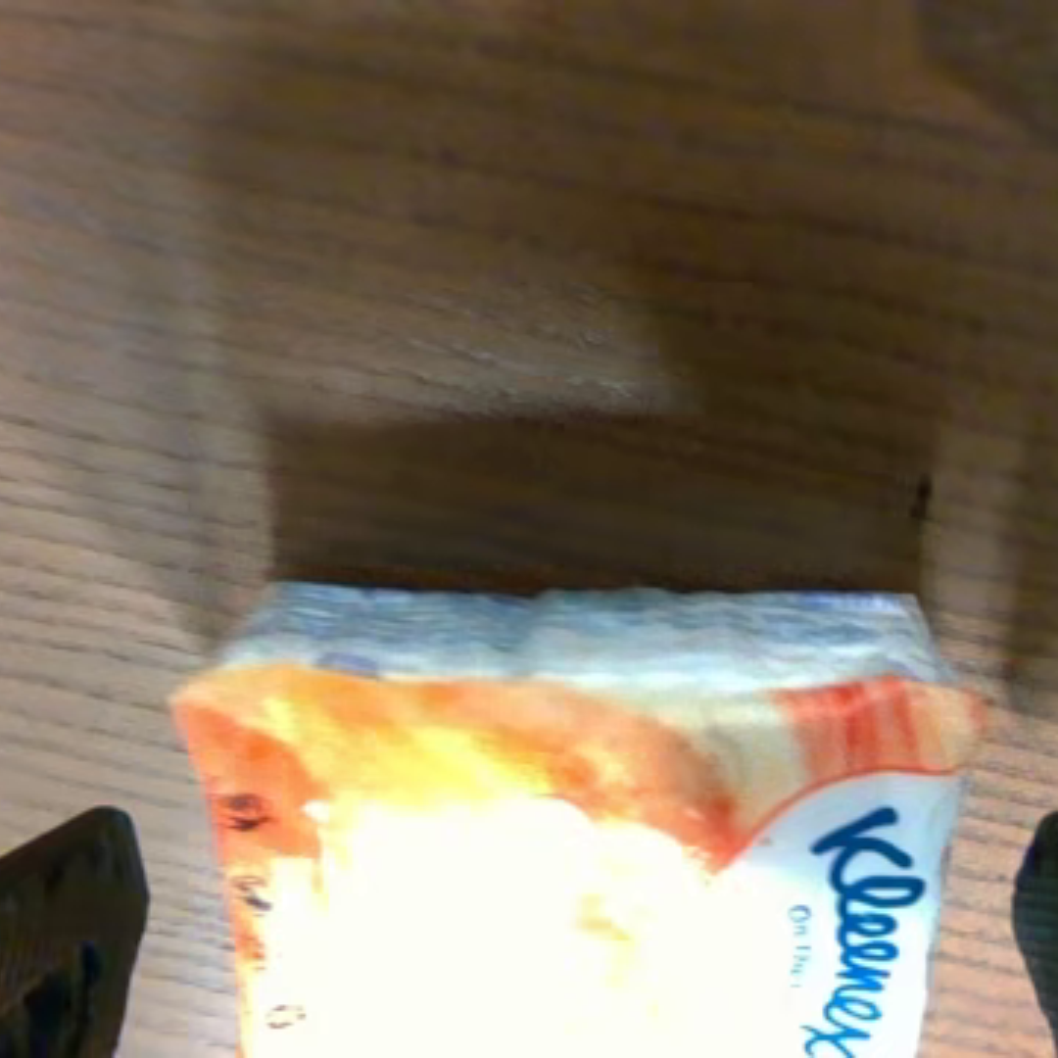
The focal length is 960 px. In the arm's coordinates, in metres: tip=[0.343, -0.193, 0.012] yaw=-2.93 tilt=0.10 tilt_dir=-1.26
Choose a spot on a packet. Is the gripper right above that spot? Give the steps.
Packet: pixel (586, 803)
Going straight down, the gripper lands at: (561, 868)
Gap right in the image ≈ 0.002 m
Gap up in the image ≈ 0.013 m
Image right, in the arm's axes = (cos(yaw), sin(yaw)) = (cos(-2.93), sin(-2.93)) = (-0.978, -0.210)
Image up, in the arm's axes = (-sin(yaw), cos(yaw)) = (0.210, -0.978)
Move = gap right × image right + gap up × image up = 0.002 × (-0.978, -0.210) + 0.013 × (0.210, -0.978) = (0.001, -0.013) m
New position = tip + move = (0.343, -0.193) + (0.001, -0.013) = (0.344, -0.206) m
Distance to move = √(0.001² + (-0.013)²) = 0.013 m
Lined up (within 0.02 m)? 0.013 < 0.02, so yes
